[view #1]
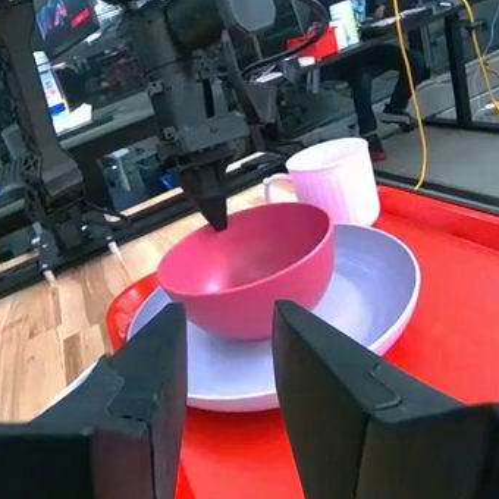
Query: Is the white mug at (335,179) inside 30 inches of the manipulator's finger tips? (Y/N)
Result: Y
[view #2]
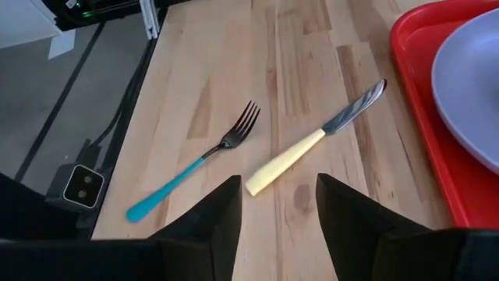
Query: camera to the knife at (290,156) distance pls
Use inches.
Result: 11.1 inches
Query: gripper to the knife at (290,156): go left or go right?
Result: right
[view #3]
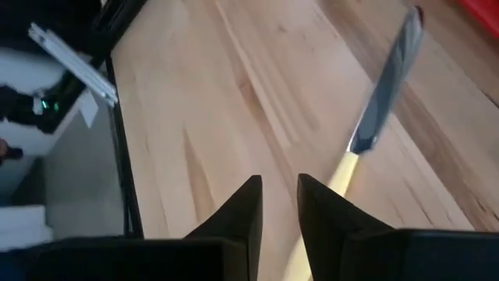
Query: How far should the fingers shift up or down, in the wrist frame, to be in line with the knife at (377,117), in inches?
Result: up 0.4 inches
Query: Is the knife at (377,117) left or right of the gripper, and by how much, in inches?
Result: right 3.0 inches
